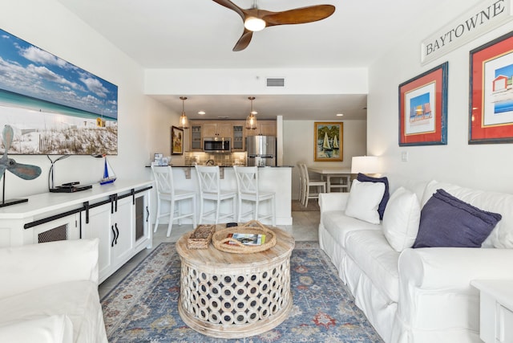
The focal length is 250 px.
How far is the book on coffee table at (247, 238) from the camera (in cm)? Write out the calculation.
Edge pixels: (228, 237), (265, 238)
Physical span ≈ 29.7 cm
Apparent span = √((265 - 228)² + (238 - 237)²) = 37 px
Depth = focal length · physical span / apparent span = 250 · 29.7 / 37 = 200.7 cm
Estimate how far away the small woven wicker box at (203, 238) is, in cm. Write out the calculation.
Edge pixels: (188, 248), (215, 225)
Physical span ≈ 27.0 cm
Apparent span = √((215 - 188)² + (248 - 225)²) = 35 px
Depth = focal length · physical span / apparent span = 250 · 27.0 / 35 = 192.9 cm
